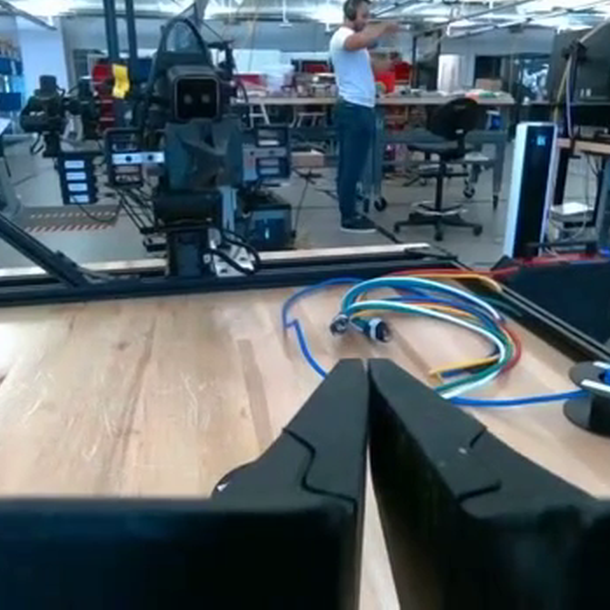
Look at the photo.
1. Relative to my fingertips, how far to the side is the dark round spool at column 609, row 415?
right 220 millimeters
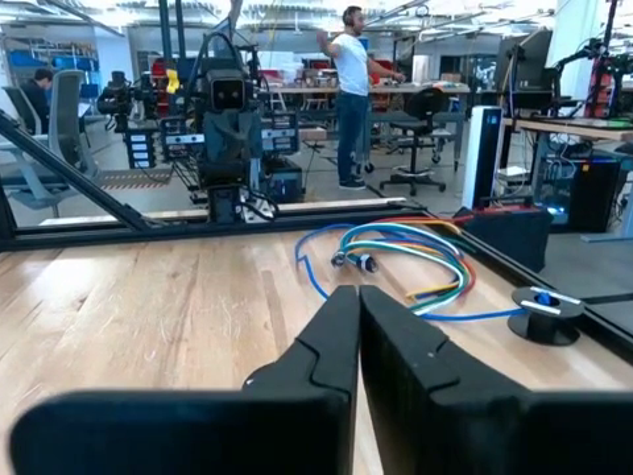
2. Relative to my fingertips, how far to the side is the dark round spool?
right 222 millimeters
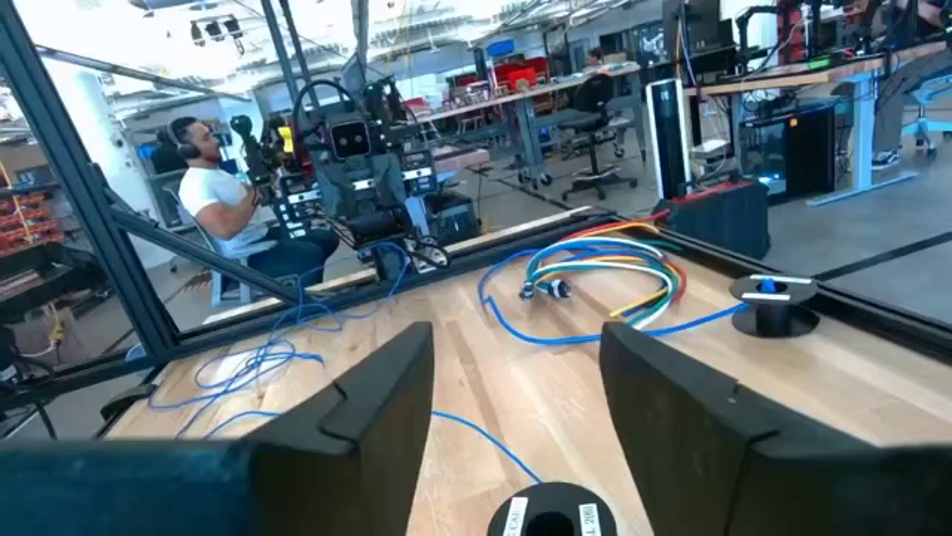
3. Relative to my fingertips, how far to the side is the small black spool at column 775, row 319?
right 251 millimeters
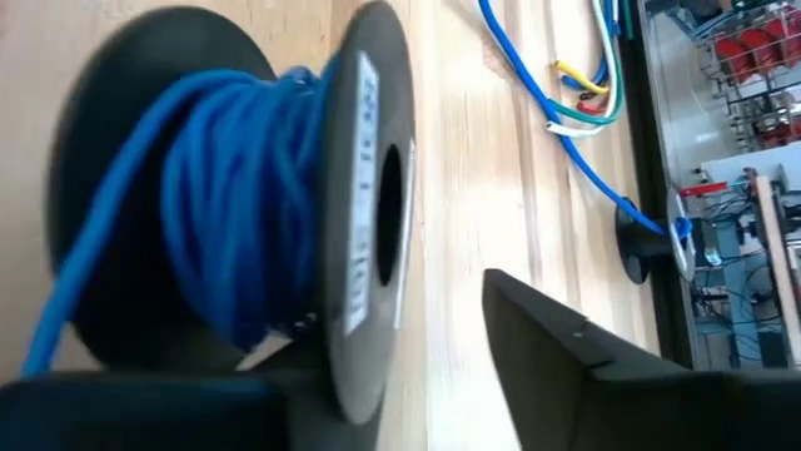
4. Relative to my fingertips, how far to the side is the dark round spool at column 168, row 51?
left 63 millimeters
